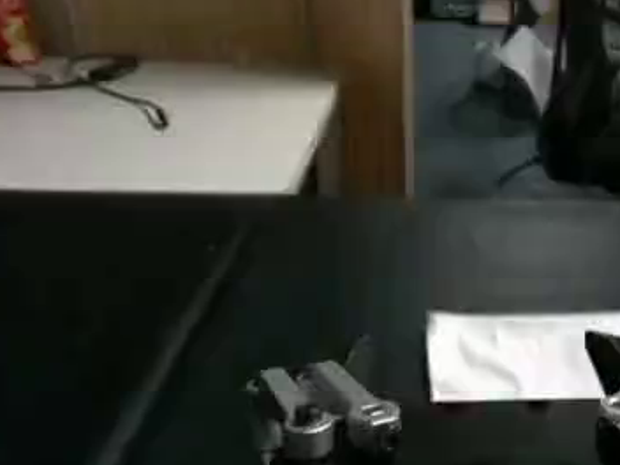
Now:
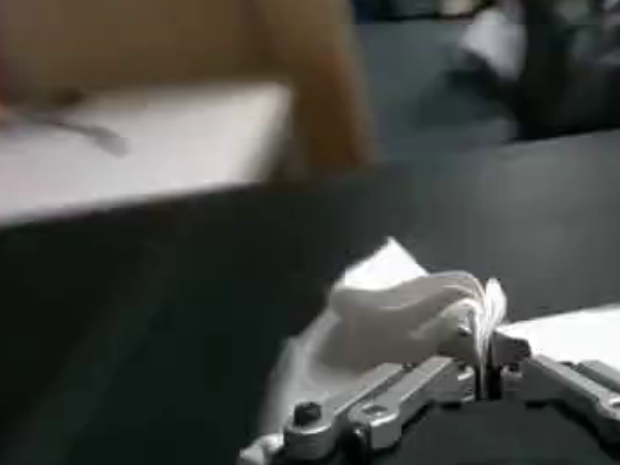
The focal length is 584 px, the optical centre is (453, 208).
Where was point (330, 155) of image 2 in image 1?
[366, 161]
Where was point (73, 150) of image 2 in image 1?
[122, 123]
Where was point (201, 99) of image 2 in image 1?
[252, 87]
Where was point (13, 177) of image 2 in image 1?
[62, 143]
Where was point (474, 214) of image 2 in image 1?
[541, 273]
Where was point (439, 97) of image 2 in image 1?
[464, 106]
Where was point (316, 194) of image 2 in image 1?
[376, 221]
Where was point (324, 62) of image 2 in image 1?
[379, 70]
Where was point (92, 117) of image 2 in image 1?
[140, 87]
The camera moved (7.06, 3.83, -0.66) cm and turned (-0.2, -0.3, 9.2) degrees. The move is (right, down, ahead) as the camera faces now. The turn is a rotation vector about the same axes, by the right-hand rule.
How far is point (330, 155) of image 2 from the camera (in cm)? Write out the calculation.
Match in image 1: (366, 161)
Lens distortion: small
Without the rotation = (366, 161) rotated by (0.2, 0.3, -9.2) degrees = (363, 173)
Disparity in x = 363 - 330 = 33 px
Pixels from centre = 363 - 453 = -90 px
Depth = (focal length · move right - pixels from centre · move ahead) / disparity = (584 · 7.06 - (-90) · (-0.66)) / 33 = (4123.04 - 59.4) / 33 = 4063.64 / 33 = 123.1 cm
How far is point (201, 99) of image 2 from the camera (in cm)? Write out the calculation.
Match in image 1: (252, 87)
Lens distortion: small
Without the rotation = (252, 87) rotated by (0.2, 0.3, -9.2) degrees = (238, 119)
Disparity in x = 238 - 201 = 37 px
Pixels from centre = 238 - 453 = -215 px
Depth = (focal length · move right - pixels from centre · move ahead) / disparity = (584 · 7.06 - (-215) · (-0.66)) / 37 = (4123.04 - 141.9) / 37 = 3981.14 / 37 = 107.6 cm
